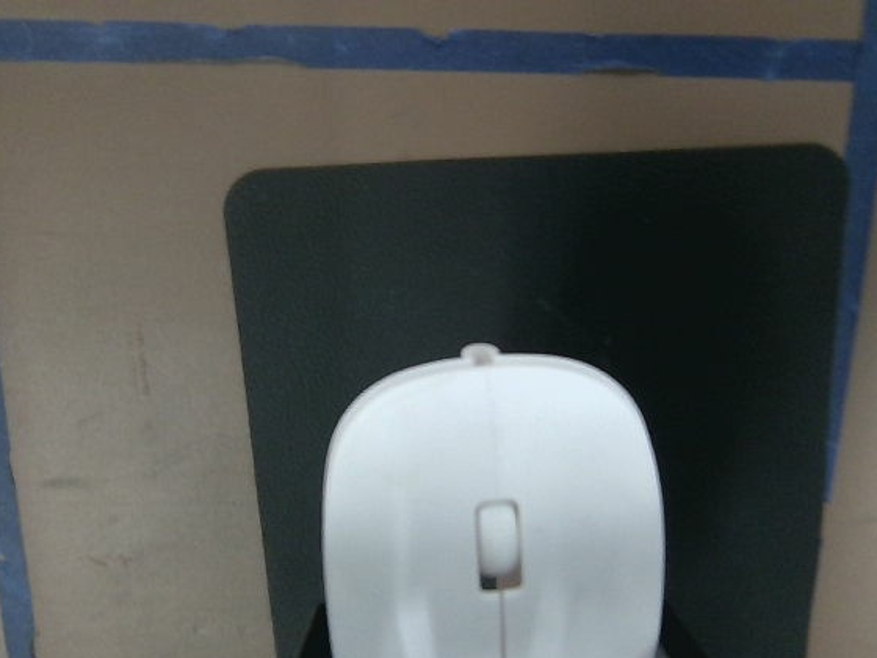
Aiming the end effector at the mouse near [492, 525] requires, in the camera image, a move up.
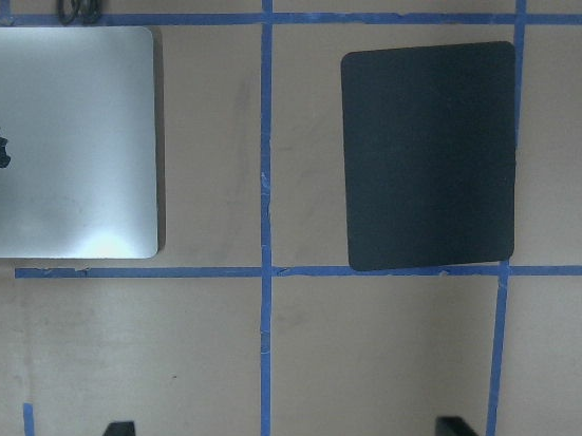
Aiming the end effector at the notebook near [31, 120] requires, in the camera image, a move up.
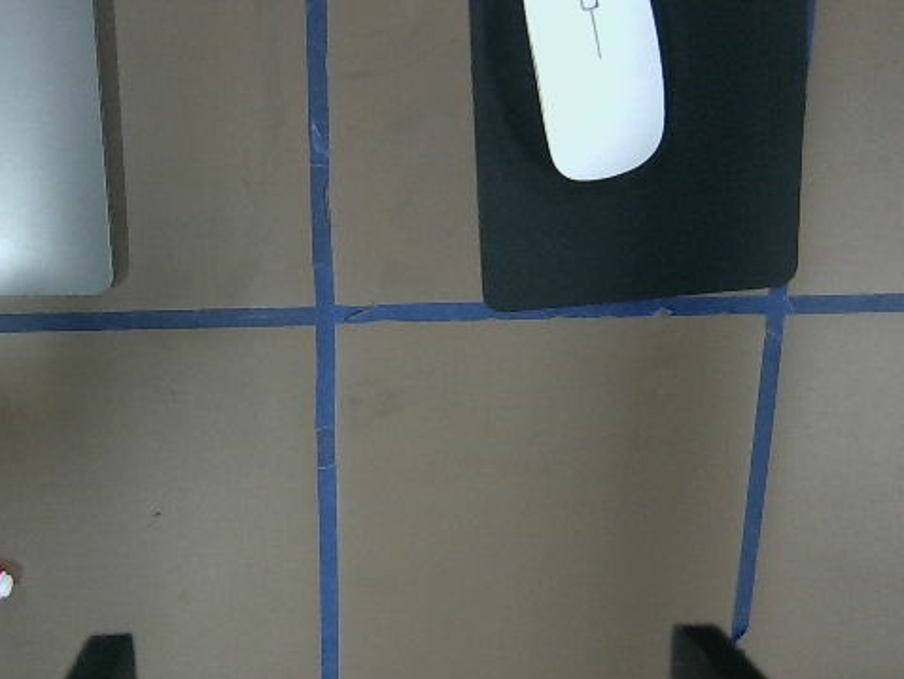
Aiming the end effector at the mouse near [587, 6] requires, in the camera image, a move up.
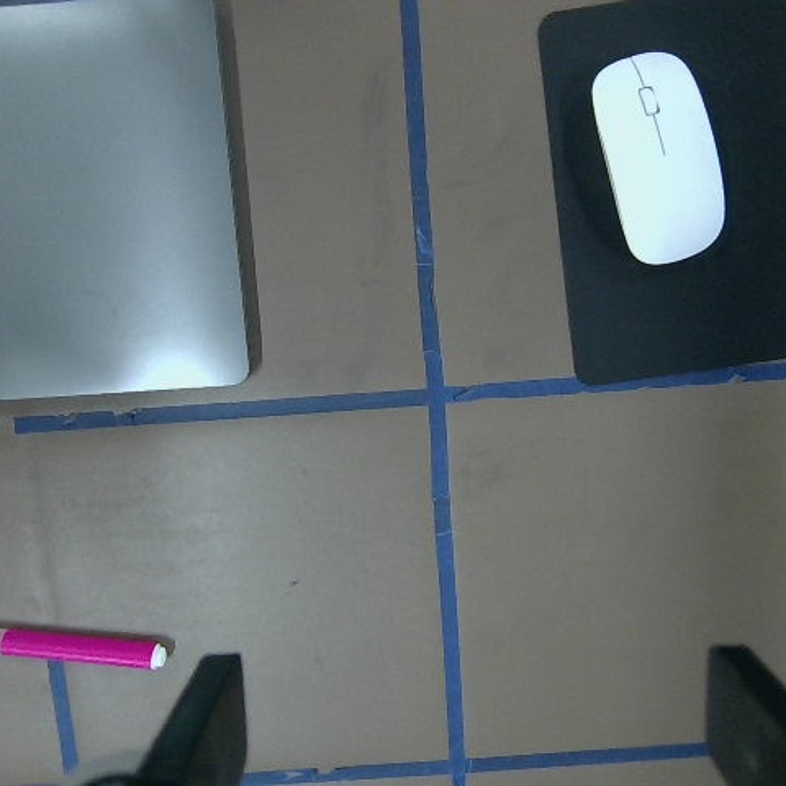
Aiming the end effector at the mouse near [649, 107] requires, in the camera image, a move up.
